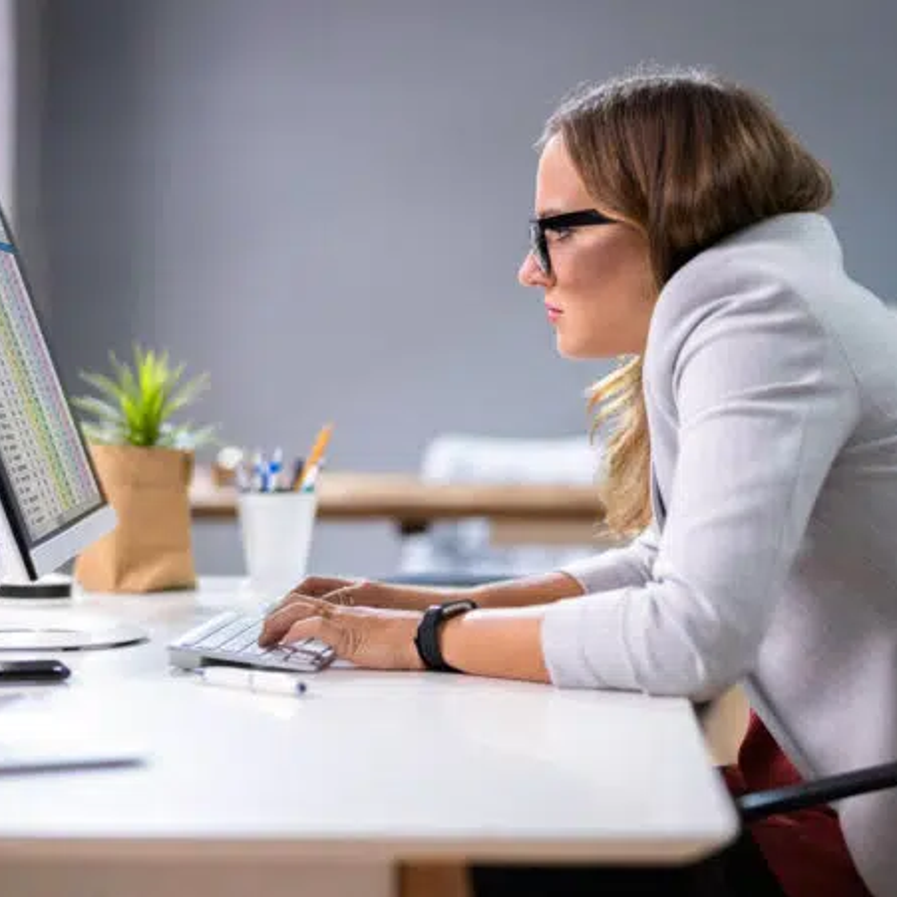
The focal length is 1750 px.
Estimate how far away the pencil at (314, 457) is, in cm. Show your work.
Edge pixels: (327, 423), (304, 491)
True size across the line of sight: about 8.6 cm
Apparent size = sqrt((327 - 304)^2 + (491 - 423)^2) = 72 px
Distance = focal length * true size / apparent size = 1750 * 8.6 / 72 = 209.0 cm
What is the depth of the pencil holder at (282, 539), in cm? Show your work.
Edge pixels: (277, 492), (277, 598)
True size across the line of sight: about 12.4 cm
Apparent size = 598 - 492 = 106 px
Distance = focal length * true size / apparent size = 1750 * 12.4 / 106 = 204.7 cm
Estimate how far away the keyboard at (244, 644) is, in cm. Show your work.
Edge pixels: (167, 646), (332, 652)
True size across the line of sight: about 13.4 cm
Apparent size = sqrt((332 - 167)^2 + (652 - 646)^2) = 165 px
Distance = focal length * true size / apparent size = 1750 * 13.4 / 165 = 142.1 cm
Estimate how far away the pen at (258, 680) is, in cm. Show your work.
Edge pixels: (195, 673), (308, 687)
True size across the line of sight: about 8.7 cm
Apparent size = sqrt((308 - 195)^2 + (687 - 673)^2) = 114 px
Distance = focal length * true size / apparent size = 1750 * 8.7 / 114 = 133.6 cm
